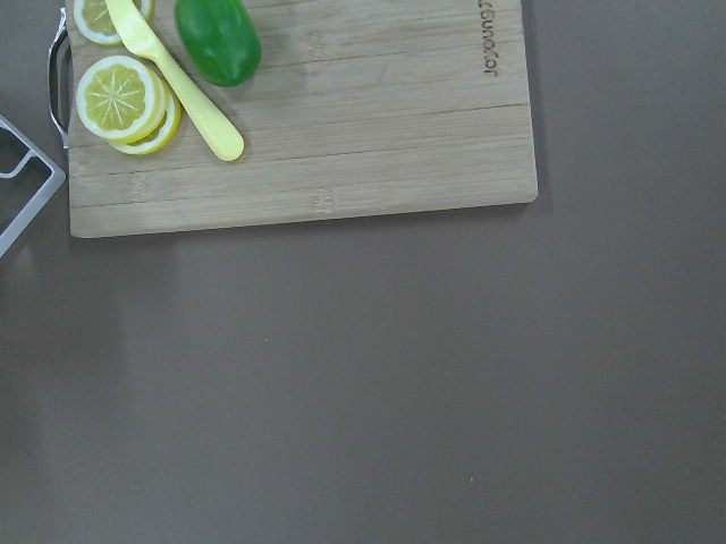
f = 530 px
> how far away is the surface at [116, 91] from the camera in this shot
Measure in mm. Roughly is fine. Number only.
361
> Please tell me the depth of the surface at [176, 517] as seen from the camera. Measure in mm. Roughly is fine. Number only.
373
> Quick one: depth of the surface at [149, 35]? Measure in mm. Roughly is fine. Number only.
368
> In three-dimensional space, how far apart are the surface at [462, 396] and the surface at [227, 238]? Measure in mm. Roughly is fine. Number only.
200
